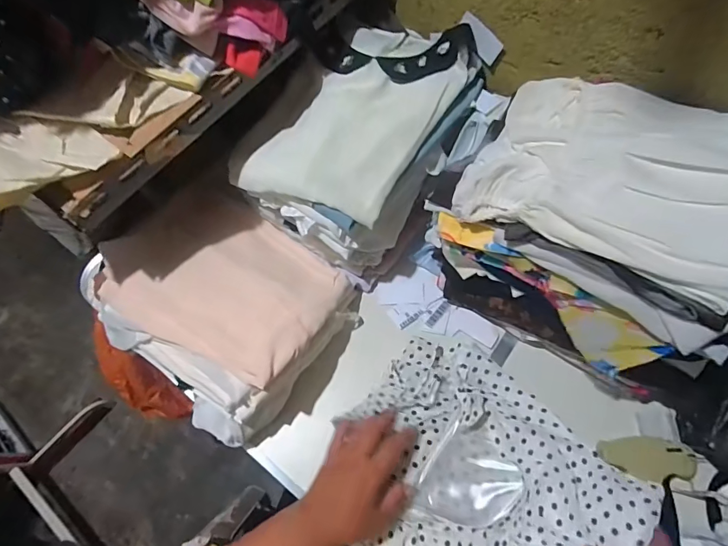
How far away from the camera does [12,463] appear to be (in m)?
1.092

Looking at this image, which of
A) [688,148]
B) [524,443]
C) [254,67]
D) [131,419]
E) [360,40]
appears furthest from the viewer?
[131,419]

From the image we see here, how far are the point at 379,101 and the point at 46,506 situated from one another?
138.8cm

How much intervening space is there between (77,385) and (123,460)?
0.287 metres

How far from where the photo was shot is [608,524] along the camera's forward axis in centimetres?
44.8

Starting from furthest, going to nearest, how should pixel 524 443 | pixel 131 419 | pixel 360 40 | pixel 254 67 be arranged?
pixel 131 419
pixel 360 40
pixel 524 443
pixel 254 67

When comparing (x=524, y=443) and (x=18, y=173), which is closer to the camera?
(x=18, y=173)

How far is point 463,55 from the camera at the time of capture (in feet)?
1.844

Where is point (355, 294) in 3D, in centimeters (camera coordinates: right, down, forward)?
(-1.3, 3.4, 62.3)

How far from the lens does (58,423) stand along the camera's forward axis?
4.123 ft

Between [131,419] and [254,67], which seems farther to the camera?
[131,419]

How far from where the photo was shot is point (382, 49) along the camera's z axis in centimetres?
58.6

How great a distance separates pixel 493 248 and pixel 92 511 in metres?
1.379

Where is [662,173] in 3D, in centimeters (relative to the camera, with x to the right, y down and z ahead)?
(28.8, -9.6, 39.0)

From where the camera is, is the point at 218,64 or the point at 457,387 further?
the point at 457,387

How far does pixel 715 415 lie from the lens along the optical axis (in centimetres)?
48.5

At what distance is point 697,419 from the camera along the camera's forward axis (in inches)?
19.92

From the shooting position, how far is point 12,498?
1.106 m

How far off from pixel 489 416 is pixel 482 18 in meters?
0.538

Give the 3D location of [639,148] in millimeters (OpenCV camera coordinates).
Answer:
(279, -126, 408)

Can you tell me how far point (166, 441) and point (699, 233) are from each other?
4.444 feet

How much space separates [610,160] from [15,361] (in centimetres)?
181.9

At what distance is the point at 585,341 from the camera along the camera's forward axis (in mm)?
474
